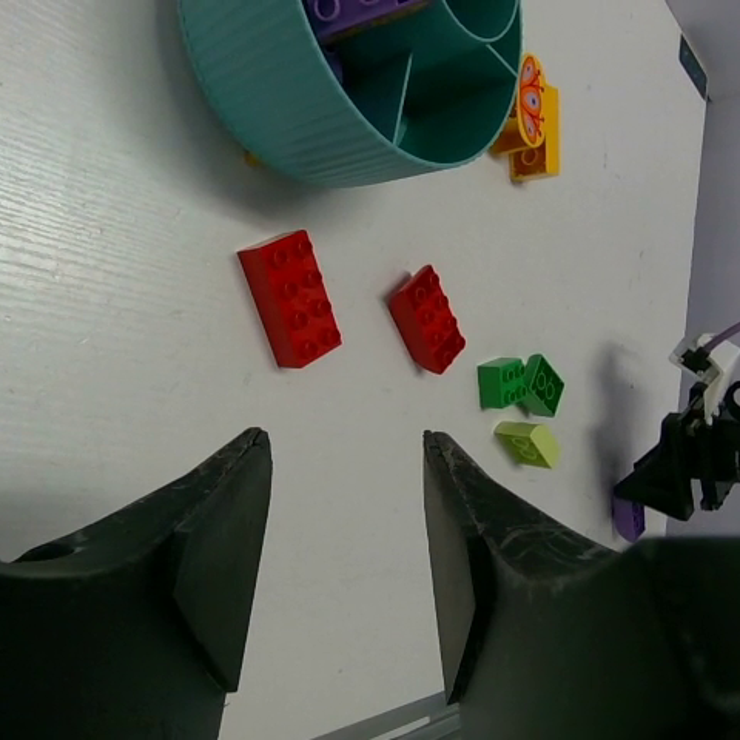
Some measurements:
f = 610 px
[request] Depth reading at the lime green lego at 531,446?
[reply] about 46.3 centimeters
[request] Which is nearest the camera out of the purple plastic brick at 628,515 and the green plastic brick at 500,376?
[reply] the green plastic brick
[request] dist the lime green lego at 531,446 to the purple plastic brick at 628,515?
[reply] about 23.2 centimeters
